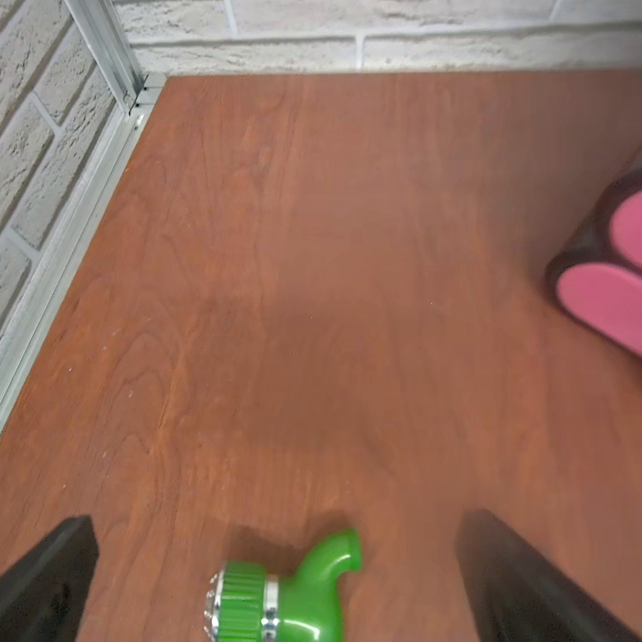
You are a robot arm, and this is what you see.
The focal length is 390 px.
**how far is the green tap in front of gripper along the direction its pointing
Options: 5 cm | 9 cm**
5 cm

**What left/right and up/down correction puts the green tap dead ahead of the jaws?
Options: left 1 cm, then down 13 cm | left 1 cm, then up 13 cm**
left 1 cm, then down 13 cm

